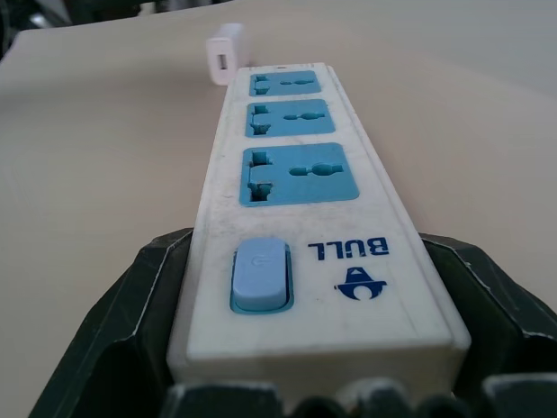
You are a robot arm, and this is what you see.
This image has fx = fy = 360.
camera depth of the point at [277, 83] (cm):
16.9
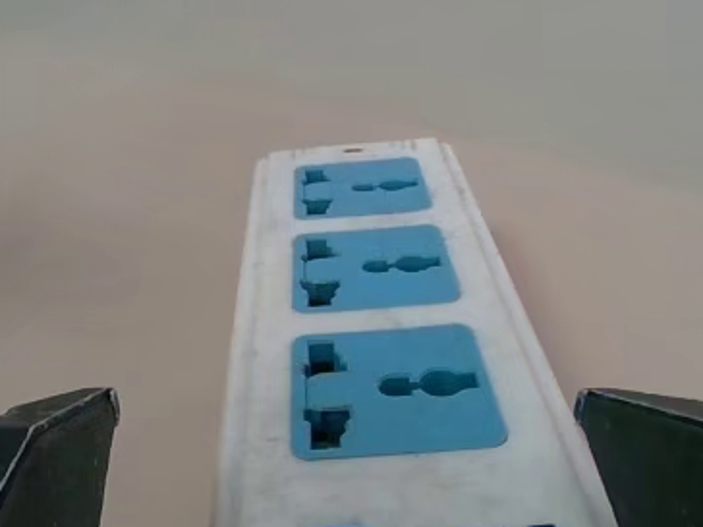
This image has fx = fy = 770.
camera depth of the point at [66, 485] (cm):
8.0
